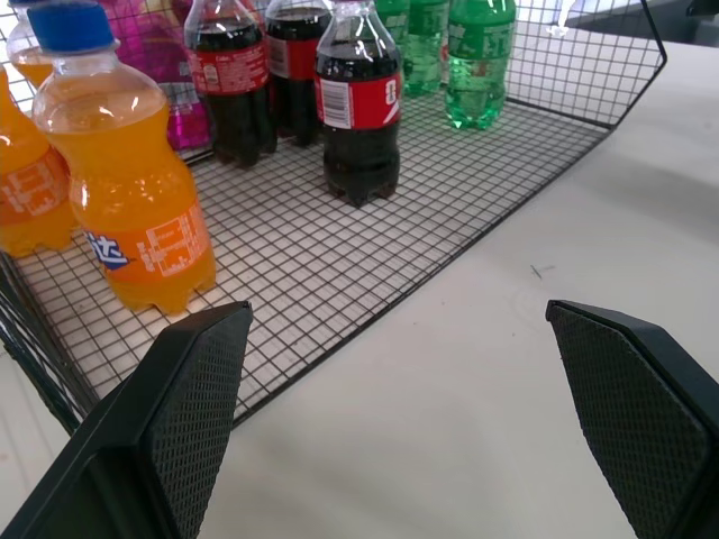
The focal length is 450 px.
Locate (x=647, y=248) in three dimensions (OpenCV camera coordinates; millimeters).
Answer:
(194, -16, 294)

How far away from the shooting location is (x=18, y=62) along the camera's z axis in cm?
25.9

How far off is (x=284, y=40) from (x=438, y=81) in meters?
0.224

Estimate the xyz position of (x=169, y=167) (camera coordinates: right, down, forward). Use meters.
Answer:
(-0.096, -0.053, 0.223)

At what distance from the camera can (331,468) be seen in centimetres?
18.7

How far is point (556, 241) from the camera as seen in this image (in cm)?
30.2

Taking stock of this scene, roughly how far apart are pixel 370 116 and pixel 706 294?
0.234 m

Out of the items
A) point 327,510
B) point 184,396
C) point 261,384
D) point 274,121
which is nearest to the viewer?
point 184,396

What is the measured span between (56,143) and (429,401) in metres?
0.206

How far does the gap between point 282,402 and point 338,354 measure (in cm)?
3.9

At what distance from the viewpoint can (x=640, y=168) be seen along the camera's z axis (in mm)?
374

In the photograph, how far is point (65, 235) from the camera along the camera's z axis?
12.20 inches

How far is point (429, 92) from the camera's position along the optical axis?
0.513 metres

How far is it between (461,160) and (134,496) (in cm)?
38.1

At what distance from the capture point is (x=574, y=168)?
0.378 meters

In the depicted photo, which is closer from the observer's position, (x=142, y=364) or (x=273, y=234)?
(x=142, y=364)

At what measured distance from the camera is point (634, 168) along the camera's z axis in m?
0.375

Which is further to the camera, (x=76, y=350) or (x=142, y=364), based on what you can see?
(x=76, y=350)

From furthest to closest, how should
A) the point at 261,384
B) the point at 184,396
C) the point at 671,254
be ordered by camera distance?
the point at 671,254 → the point at 261,384 → the point at 184,396

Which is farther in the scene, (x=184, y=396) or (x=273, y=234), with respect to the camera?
(x=273, y=234)

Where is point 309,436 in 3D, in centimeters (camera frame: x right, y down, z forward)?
(-2.2, 7.4, 19.9)

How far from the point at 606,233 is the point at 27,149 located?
1.249 feet

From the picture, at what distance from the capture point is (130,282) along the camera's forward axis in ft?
0.784
